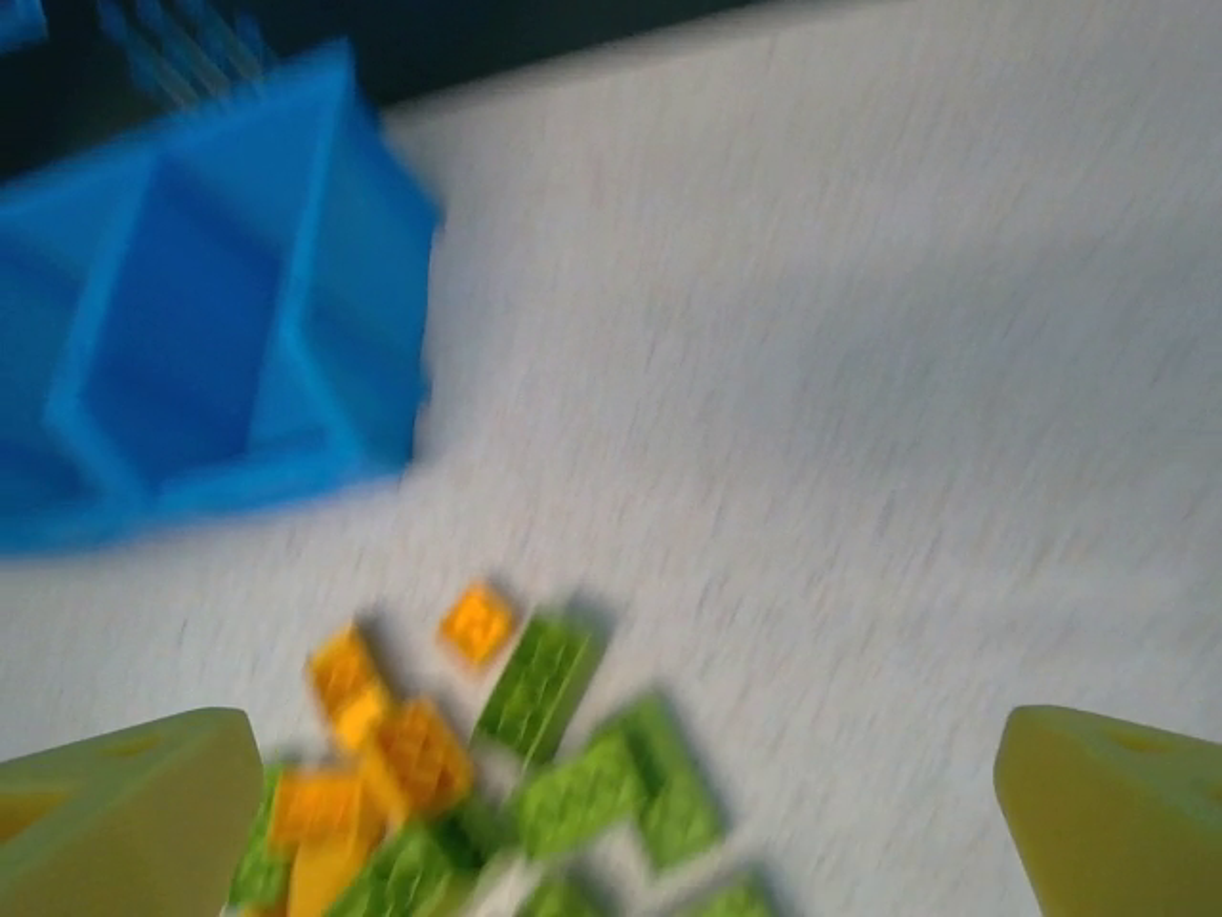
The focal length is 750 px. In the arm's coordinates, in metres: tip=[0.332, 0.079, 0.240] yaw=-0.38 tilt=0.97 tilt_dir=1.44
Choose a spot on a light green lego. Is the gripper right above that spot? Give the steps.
Light green lego: at (558, 654)
Going straight down, the gripper lands at: (824, 811)
Gap right in the picture ≈ -0.106 m
Gap up in the picture ≈ 0.065 m
Picture right, in the arm's axes = (cos(yaw), sin(yaw)) = (cos(-0.38), sin(-0.38)) = (0.929, -0.371)
Picture up, in the arm's axes = (-sin(yaw), cos(yaw)) = (0.371, 0.929)
Move = gap right · picture right + gap up · picture up = -0.106 · (0.929, -0.371) + 0.065 · (0.371, 0.929) = (-0.074, 0.100) m
Goal = tip + move = (0.332, 0.079) + (-0.074, 0.100) = (0.258, 0.179) m
Length of the move = √((-0.074)² + 0.100²) = 0.124 m
Lined up (within 0.02 m)? 0.124 ≥ 0.02, so no
